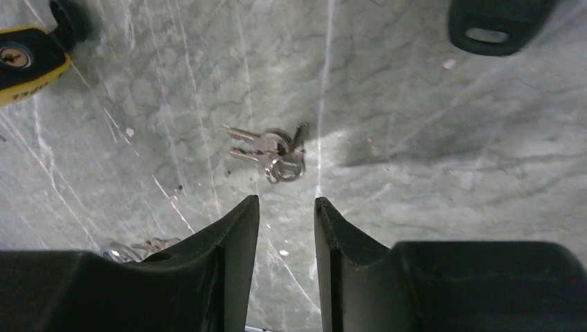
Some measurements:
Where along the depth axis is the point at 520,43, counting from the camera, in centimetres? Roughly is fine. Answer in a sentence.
The camera sees the point at 520,43 at a depth of 9 centimetres.

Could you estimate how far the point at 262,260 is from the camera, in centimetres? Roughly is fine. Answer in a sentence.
From where the picture was taken, the point at 262,260 is about 25 centimetres away.

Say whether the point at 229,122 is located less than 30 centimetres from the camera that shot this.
Yes.

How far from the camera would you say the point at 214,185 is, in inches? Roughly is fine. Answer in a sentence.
The z-distance from the camera to the point at 214,185 is 8 inches.

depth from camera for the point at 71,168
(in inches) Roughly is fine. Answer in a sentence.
Looking through the camera, the point at 71,168 is about 11 inches away.

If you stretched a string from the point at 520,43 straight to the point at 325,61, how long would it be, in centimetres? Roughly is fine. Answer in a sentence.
Between the point at 520,43 and the point at 325,61, the distance is 7 centimetres.

